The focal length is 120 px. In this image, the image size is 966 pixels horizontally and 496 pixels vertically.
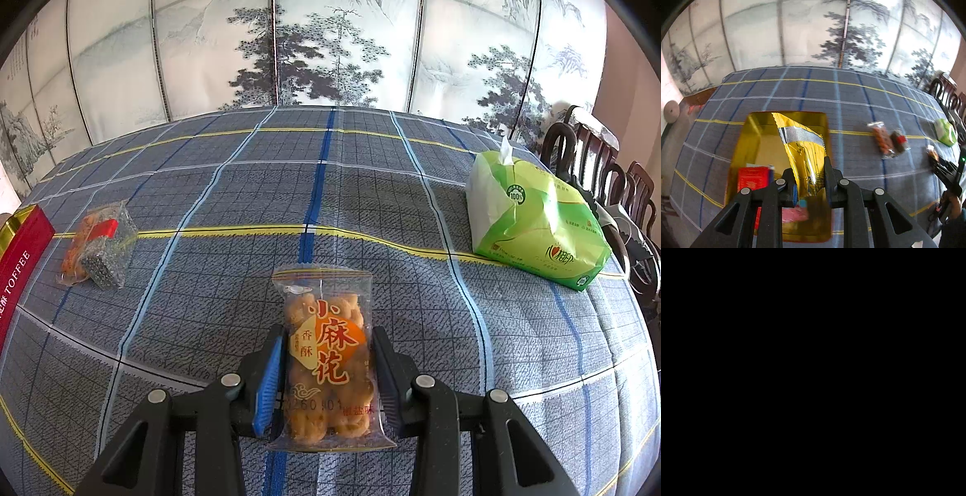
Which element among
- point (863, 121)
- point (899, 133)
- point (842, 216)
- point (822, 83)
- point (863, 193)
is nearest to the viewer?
point (863, 193)

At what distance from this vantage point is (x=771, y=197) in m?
0.060

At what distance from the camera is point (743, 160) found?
0.208m

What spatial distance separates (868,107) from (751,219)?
0.367 meters

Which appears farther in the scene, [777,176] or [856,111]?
[856,111]

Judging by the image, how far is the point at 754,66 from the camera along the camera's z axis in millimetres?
871

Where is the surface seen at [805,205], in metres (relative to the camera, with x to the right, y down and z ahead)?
(-0.011, 0.119, 0.158)

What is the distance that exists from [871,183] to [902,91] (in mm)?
467

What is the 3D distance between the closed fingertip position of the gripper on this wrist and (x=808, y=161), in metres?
0.037

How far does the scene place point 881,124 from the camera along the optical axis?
27.4 cm

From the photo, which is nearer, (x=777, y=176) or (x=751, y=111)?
(x=777, y=176)

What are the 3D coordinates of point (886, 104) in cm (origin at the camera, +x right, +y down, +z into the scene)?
(25.6, -8.7, 34.3)

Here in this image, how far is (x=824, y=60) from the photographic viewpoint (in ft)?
2.758

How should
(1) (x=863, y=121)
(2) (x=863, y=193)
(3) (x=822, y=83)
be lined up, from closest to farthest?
(2) (x=863, y=193), (1) (x=863, y=121), (3) (x=822, y=83)

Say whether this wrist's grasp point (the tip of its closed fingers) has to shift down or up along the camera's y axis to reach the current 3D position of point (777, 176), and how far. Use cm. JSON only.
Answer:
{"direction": "down", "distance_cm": 5.5}

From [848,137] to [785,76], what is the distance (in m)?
0.335

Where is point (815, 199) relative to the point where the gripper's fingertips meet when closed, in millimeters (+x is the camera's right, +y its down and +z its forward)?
(5, 91, 53)

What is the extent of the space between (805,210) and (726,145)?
0.790 feet

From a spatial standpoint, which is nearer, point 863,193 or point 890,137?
point 863,193

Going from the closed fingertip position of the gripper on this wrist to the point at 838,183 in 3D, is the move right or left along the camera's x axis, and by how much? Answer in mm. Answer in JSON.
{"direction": "right", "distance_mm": 18}

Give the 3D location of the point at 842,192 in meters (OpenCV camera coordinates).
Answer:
(0.020, 0.043, 0.070)

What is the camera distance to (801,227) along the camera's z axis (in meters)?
0.152

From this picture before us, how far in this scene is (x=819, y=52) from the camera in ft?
2.585

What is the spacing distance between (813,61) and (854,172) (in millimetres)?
928

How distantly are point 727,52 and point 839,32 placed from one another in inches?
38.45

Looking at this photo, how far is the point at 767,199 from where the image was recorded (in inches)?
2.22

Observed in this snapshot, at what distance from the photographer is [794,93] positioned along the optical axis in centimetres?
35.3
